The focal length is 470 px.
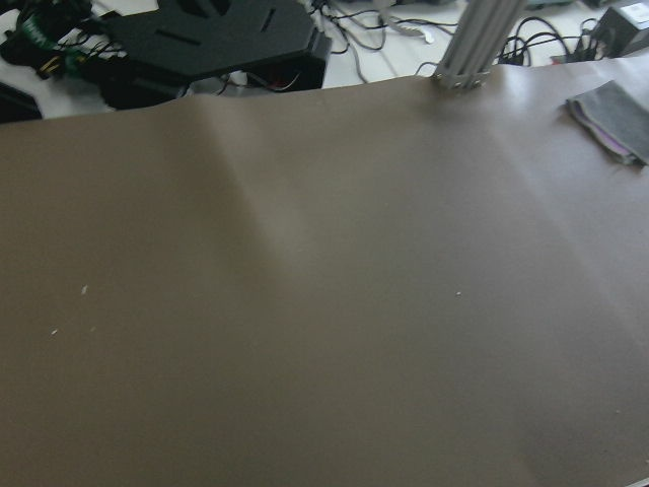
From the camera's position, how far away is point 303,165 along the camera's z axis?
1.636 feet

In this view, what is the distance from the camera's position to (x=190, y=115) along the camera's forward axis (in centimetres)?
49.9

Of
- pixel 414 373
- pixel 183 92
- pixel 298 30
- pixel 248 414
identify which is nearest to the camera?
pixel 248 414

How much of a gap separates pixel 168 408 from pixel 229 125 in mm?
289

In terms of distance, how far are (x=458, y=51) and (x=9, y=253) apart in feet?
1.770

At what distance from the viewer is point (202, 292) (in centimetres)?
41.1

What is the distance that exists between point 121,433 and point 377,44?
68.6cm

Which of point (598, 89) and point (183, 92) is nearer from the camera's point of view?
point (183, 92)

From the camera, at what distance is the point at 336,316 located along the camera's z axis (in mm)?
427

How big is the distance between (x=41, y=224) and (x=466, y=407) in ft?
1.322

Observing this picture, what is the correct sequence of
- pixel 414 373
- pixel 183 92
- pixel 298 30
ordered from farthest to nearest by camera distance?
pixel 298 30 > pixel 183 92 > pixel 414 373

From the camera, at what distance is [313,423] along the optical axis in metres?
0.379

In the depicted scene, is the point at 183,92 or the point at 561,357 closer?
the point at 561,357

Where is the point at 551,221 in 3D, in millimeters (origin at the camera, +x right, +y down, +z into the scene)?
(257, -28, 535)

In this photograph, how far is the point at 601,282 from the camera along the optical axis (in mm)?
509

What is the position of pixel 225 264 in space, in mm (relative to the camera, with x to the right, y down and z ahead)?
(-90, 16, 428)

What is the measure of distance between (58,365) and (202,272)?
0.131 m

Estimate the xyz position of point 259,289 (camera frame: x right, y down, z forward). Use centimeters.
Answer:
(-5.9, 3.9, 42.3)

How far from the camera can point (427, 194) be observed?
1.691ft

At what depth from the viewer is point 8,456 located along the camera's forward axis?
326 millimetres

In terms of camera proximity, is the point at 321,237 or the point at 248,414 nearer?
the point at 248,414

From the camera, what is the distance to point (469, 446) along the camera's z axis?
395mm

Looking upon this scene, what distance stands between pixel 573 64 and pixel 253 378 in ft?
2.109
